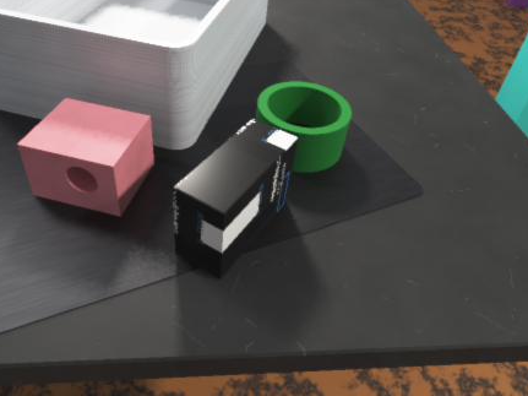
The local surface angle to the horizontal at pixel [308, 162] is 90°.
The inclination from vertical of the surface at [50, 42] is 0°.
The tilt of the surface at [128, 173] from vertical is 0°.
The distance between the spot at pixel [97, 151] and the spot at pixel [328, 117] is 24.9 cm.
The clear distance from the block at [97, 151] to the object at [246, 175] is 6.4 cm.
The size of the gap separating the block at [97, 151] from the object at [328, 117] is 10.7 cm.
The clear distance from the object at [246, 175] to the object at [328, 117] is 3.9 cm.
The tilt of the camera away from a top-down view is 46°.
